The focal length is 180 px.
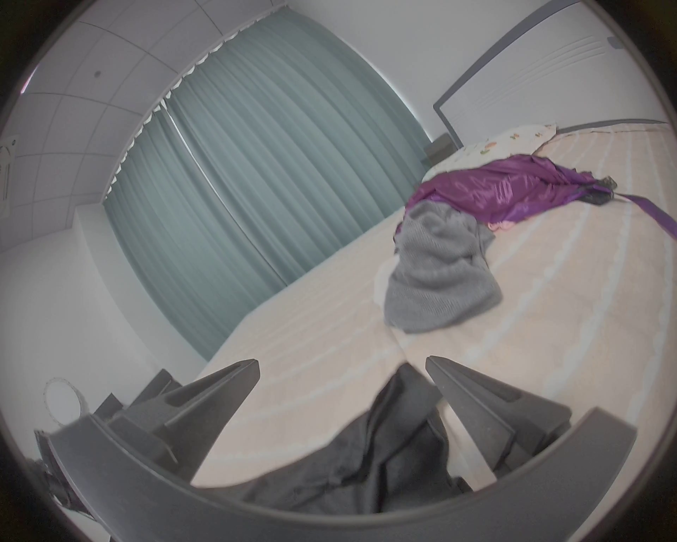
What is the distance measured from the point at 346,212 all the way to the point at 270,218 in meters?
0.608

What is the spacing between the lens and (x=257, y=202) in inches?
53.05

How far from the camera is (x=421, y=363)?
17.3cm

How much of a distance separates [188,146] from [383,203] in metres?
1.842

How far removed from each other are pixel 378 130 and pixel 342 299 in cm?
144.1

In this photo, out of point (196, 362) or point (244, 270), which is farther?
point (196, 362)

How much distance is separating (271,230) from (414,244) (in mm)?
1390

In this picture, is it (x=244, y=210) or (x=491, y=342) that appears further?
(x=244, y=210)

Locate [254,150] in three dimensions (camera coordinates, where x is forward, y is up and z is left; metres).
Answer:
(1.219, 0.967, 0.672)

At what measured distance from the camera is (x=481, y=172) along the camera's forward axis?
10.63 inches

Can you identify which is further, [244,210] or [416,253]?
[244,210]

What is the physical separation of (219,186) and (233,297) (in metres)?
1.013

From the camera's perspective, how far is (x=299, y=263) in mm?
1502

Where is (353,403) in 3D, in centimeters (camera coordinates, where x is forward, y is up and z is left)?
(18.1, -15.0, -1.7)

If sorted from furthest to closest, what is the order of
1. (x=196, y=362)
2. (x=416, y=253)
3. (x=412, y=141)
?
(x=196, y=362) → (x=412, y=141) → (x=416, y=253)

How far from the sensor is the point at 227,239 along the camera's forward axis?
1.435 m

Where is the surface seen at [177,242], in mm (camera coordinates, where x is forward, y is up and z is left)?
(1432, 289, 1586)

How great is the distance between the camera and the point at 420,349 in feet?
0.625

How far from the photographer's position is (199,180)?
1.273 m

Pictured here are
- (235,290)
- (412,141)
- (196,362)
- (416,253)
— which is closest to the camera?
(416,253)

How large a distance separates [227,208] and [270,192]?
0.415 metres

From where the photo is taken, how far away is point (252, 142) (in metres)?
1.198

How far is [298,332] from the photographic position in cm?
44.8
